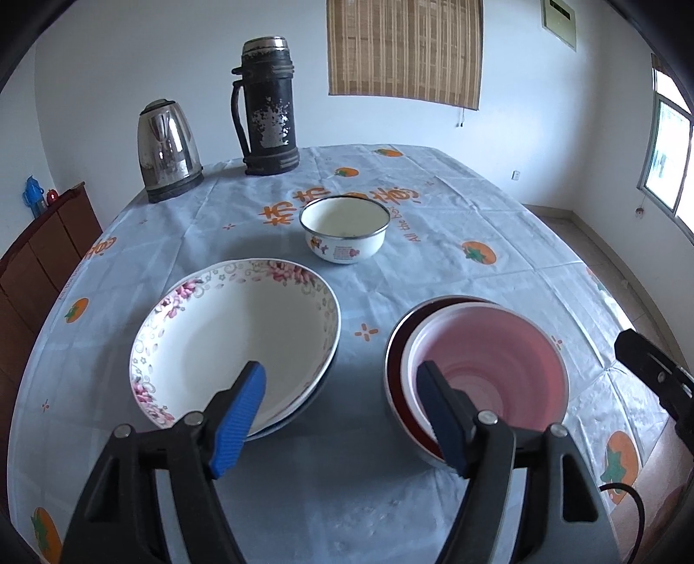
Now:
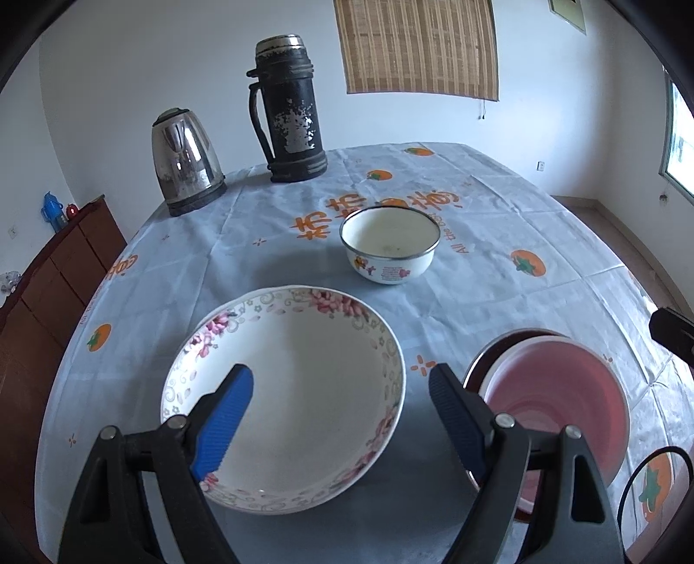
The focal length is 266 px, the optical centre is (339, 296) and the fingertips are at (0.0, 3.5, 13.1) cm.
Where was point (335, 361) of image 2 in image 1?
[285, 323]
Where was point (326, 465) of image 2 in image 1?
[266, 405]
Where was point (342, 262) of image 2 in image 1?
[301, 244]
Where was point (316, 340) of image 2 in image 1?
[271, 305]
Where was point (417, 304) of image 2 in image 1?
[366, 282]
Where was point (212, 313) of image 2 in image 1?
[182, 280]
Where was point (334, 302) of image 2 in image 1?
[287, 271]
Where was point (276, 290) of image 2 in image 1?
[238, 262]
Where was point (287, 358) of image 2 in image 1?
[244, 320]
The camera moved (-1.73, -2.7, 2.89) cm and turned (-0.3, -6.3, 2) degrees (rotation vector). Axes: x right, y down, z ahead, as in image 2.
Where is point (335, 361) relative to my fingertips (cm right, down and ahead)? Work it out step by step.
Same point in image 1: (285, 323)
Lens distortion: small
Without the rotation = (285, 323) rotated by (0.3, 6.3, -2) degrees = (316, 323)
Parallax in y = 323 − 361 = -38 px
Pixels from centre = 323 − 296 = 27 px
Depth = (focal length × move down − pixels from centre × move ahead) ÷ parallax = (266 × (-2.7) − 27 × 2.89) ÷ (-38) = (-718.2 − 78.03) ÷ (-38) = -796.23 ÷ (-38) = 21.0 cm
Right of the camera = (x − centre x) × depth ÷ focal length = (335 − 339) × 21.0 ÷ 266 = -0.3 cm
Down from the camera = (y − centre y) × depth ÷ focal length = (361 − 296) × 21.0 ÷ 266 = 5.1 cm
Offset = (right, down, depth) − fingertips = (-0.3, 5.1, 21.0) − (0.0, 3.5, 13.1) = (-0.3, 1.6, 7.9) cm
Between the fingers? no
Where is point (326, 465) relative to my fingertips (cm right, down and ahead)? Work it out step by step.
Same point in image 1: (266, 405)
Lens distortion: too large to triangulate
Depth ≈ 13.9 cm
Right of the camera ≈ -0.7 cm
Down from the camera ≈ 10.3 cm
Offset = (right, down, depth) − fingertips = (-0.7, 10.3, 13.9) − (0.0, 3.5, 13.1) = (-0.7, 6.8, 0.8) cm
Between the fingers? no
